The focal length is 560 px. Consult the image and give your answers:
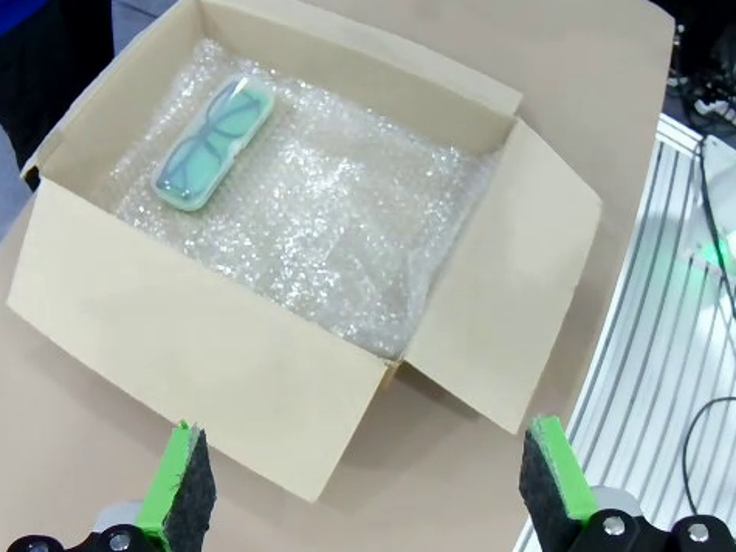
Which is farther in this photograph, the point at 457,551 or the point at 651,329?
the point at 651,329

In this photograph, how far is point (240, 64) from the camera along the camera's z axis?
0.581m

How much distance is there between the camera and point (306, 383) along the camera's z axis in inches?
15.91

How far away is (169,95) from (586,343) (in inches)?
19.60

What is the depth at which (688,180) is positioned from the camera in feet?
2.581

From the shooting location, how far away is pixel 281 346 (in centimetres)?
40.5

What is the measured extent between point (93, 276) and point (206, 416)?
0.150m

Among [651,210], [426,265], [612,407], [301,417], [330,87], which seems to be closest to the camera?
[301,417]

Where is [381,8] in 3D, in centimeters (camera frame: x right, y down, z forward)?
(2.0, -33.8, 65.9)

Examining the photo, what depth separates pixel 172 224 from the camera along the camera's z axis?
1.712ft

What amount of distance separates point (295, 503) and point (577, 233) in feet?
1.122

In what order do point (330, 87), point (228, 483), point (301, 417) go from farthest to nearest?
point (330, 87), point (228, 483), point (301, 417)

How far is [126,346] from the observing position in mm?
430

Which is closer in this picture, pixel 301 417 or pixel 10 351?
pixel 301 417

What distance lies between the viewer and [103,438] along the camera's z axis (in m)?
0.451

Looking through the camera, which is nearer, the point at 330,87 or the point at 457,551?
the point at 457,551

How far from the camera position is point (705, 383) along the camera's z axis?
66.4 centimetres

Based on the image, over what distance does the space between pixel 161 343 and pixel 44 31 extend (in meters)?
0.615

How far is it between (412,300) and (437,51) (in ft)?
1.065

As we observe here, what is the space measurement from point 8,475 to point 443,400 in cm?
41.4

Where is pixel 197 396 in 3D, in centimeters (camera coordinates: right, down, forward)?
(-13.3, 9.5, 42.1)

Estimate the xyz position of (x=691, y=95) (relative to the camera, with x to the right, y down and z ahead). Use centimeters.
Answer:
(118.3, -65.4, 174.1)

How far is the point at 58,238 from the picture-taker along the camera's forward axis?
0.436 meters
